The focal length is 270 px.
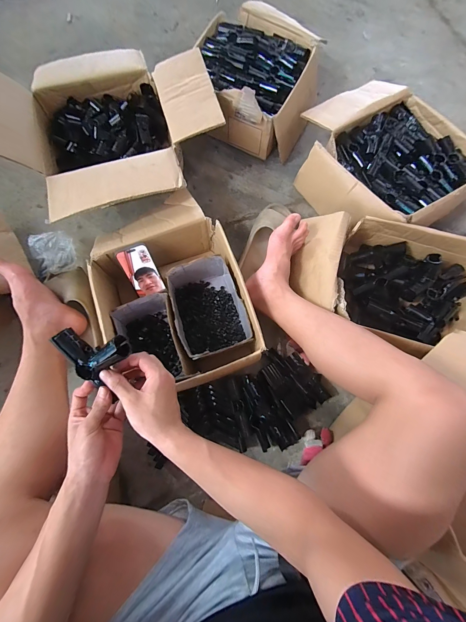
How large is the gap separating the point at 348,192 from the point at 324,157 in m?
0.109

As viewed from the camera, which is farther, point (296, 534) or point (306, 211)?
point (306, 211)

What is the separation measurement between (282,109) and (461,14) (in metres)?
1.032

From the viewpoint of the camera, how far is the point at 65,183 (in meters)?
0.601

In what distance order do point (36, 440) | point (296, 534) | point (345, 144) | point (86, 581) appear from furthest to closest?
point (345, 144) → point (36, 440) → point (86, 581) → point (296, 534)

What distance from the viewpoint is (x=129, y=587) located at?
384 mm

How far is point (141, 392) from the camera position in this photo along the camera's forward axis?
1.219ft

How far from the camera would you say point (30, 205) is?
0.748 meters

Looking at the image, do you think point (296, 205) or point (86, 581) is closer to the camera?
point (86, 581)

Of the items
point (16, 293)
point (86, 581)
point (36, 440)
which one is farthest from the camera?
point (16, 293)

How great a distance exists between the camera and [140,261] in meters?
0.600

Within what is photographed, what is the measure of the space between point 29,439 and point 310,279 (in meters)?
0.618

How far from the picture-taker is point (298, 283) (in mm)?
639

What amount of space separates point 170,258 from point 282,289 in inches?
11.61

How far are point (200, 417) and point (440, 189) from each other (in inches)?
32.10

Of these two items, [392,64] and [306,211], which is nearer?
[306,211]

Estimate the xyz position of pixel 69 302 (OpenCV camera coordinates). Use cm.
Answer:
(-36.5, -1.9, 59.1)

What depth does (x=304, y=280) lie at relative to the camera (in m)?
0.627

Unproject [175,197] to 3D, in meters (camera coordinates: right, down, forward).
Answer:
(-0.141, -0.278, 0.648)

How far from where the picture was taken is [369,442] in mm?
399

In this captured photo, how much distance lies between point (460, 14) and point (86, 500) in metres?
1.888

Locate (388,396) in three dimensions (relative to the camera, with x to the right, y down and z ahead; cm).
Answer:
(23.3, 12.8, 39.9)

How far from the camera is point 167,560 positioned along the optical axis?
0.413m
